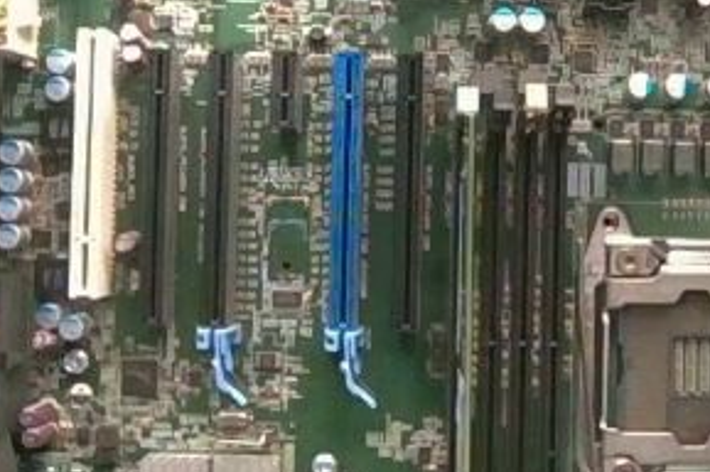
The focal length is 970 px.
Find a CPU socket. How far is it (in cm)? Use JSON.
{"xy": [691, 392], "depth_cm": 32.0}
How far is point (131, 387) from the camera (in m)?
0.32
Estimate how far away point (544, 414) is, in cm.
31.8
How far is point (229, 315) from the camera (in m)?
0.31
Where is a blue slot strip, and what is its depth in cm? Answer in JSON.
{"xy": [342, 313], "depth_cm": 31.4}
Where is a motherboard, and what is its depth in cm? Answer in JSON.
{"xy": [440, 244], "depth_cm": 32.1}
